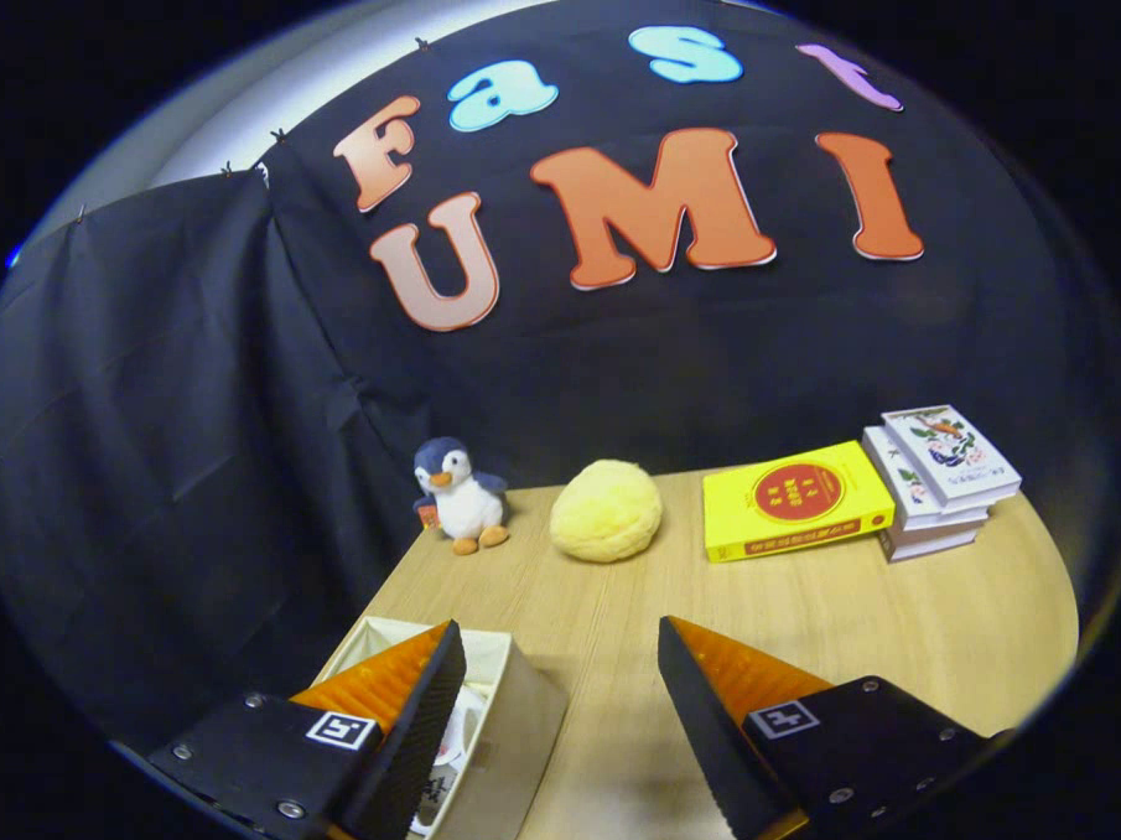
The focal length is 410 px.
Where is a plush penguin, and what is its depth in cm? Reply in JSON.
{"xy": [460, 491], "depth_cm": 67.3}
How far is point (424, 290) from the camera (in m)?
0.778
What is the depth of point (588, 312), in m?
0.711
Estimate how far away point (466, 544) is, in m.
0.685
